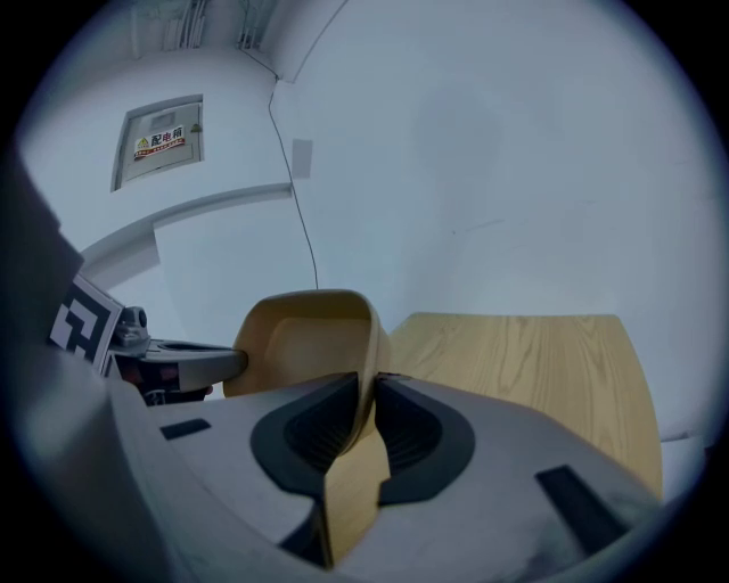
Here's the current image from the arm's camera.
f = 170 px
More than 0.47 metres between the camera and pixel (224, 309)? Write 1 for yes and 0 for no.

1

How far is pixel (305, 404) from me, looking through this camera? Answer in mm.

Roughly 66 millimetres.

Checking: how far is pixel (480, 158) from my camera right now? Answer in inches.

Roughly 11.4 inches.

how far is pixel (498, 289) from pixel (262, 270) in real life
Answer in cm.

Roughly 87.5 centimetres.

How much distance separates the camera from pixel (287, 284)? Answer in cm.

Roughly 77.7 centimetres.

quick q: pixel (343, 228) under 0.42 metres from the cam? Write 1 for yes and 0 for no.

0

